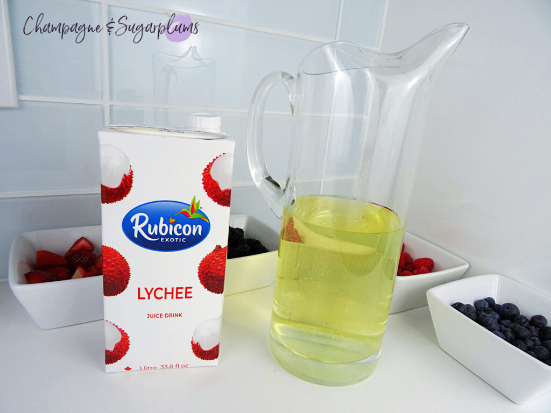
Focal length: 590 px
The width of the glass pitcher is 12.9 cm.
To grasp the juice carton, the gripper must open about 9.6 cm.
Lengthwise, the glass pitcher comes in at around 28.2 cm.
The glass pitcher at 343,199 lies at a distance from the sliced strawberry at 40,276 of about 28.1 cm.
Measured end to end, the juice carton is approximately 18.8 cm.
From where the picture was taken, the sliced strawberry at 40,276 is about 53.0 cm away.
